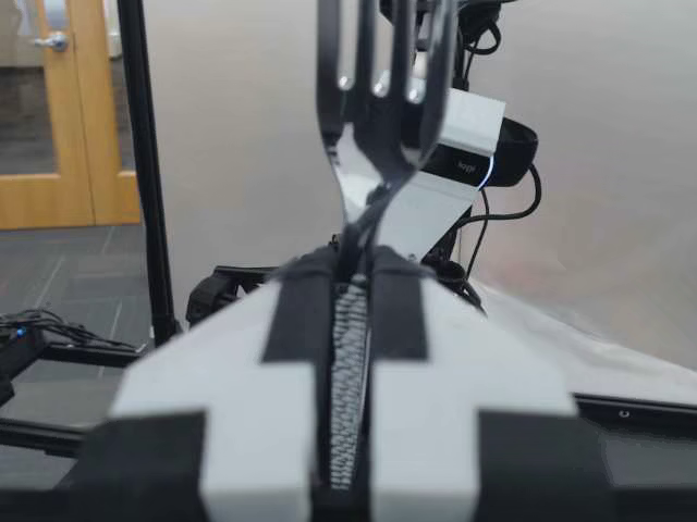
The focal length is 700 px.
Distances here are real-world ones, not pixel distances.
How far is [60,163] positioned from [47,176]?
0.094 m

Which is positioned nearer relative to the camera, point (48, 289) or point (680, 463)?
point (680, 463)

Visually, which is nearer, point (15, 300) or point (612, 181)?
point (612, 181)

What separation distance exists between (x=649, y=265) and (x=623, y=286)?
4.5cm

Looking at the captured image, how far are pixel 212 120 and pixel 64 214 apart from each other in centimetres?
293.0

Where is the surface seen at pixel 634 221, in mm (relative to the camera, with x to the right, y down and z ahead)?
(354, -61, 849)

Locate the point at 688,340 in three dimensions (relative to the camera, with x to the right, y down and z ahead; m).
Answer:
(0.422, 0.086, 0.850)

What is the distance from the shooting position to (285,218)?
830 mm

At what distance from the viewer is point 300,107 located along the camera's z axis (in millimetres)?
778

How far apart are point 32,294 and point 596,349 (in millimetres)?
2364

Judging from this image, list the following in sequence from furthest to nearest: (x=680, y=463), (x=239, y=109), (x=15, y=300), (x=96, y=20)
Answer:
1. (x=96, y=20)
2. (x=15, y=300)
3. (x=239, y=109)
4. (x=680, y=463)

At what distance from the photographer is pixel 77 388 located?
81.8cm

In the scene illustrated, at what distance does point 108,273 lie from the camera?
2885 millimetres

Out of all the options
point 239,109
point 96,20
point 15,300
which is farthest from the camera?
point 96,20

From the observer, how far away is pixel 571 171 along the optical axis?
857 mm

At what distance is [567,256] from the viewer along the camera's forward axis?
92.1 cm

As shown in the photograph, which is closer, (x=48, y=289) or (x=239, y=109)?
(x=239, y=109)

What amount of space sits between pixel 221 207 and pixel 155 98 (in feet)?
0.464

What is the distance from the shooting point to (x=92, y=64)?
125.25 inches

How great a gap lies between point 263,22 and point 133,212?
2.895m

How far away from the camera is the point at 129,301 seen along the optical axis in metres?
2.619

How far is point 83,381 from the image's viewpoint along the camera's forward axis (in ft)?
2.711

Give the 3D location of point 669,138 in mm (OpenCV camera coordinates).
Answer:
(369, -151, 790)
